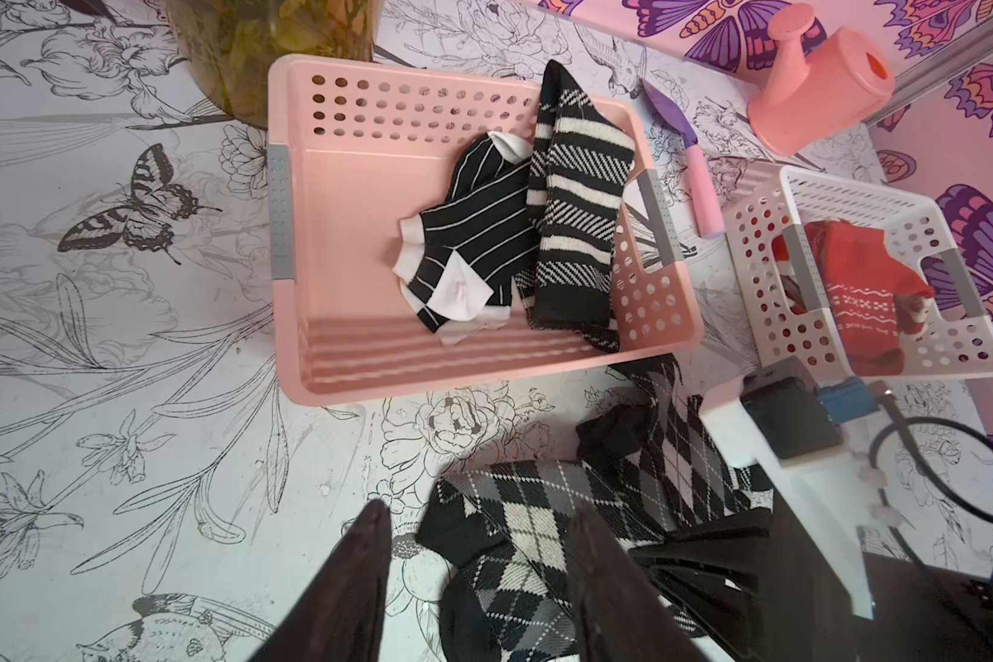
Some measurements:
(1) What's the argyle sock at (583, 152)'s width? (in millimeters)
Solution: Roughly 85 mm.
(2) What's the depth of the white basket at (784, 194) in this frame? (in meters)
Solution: Roughly 0.405 m.
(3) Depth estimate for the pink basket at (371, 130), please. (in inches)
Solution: Roughly 12.8 in.
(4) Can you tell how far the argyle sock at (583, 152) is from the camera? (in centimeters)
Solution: Roughly 33.4 cm.
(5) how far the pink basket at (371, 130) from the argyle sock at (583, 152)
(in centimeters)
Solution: Roughly 17.3 cm.
